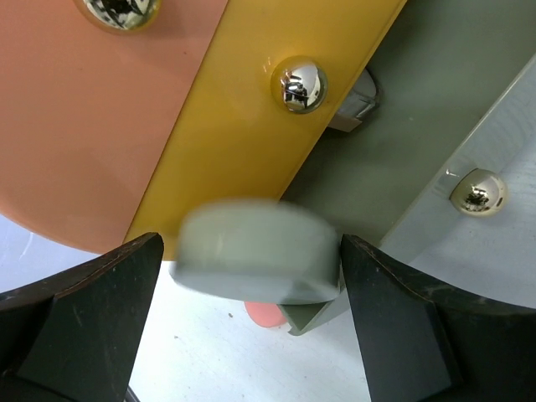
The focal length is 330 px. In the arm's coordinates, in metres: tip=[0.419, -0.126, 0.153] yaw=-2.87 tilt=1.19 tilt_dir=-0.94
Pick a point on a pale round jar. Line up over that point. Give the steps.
Pale round jar: at (255, 251)
Spot straight below the gripper: (249, 241)
Gap right in the image ≈ 0.017 m
Gap up in the image ≈ -0.006 m
Image right, in the arm's axes = (cos(yaw), sin(yaw)) = (cos(-2.87), sin(-2.87)) = (-0.963, -0.268)
Image up, in the arm's axes = (-sin(yaw), cos(yaw)) = (0.268, -0.963)
Move = gap right × image right + gap up × image up = 0.017 × (-0.963, -0.268) + (-0.006) × (0.268, -0.963) = (-0.018, 0.001) m
Goal = tip + move = (0.419, -0.126) + (-0.018, 0.001) = (0.401, -0.125) m
Distance to move = √((-0.018)² + 0.001²) = 0.018 m
Lined up before the move (within 0.02 m)? 0.018 < 0.02, so yes
